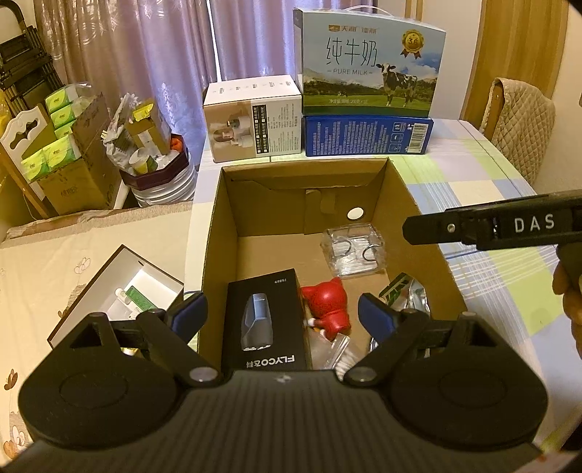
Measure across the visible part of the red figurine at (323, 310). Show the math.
Actual size ≈ 4.1 cm
Edge pixels: (311, 313), (346, 306)
Size in the image = √((346 - 311)² + (313 - 306)²) = 36 px
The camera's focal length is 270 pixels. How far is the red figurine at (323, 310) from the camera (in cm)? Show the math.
Depth = focal length · actual size / size in the image = 270 · 4.1 / 36 = 30.8 cm
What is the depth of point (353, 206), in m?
0.366
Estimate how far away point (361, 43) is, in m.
0.364
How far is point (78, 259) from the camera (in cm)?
71.8
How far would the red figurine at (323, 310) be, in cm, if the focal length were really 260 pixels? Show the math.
Depth = focal length · actual size / size in the image = 260 · 4.1 / 36 = 29.6 cm
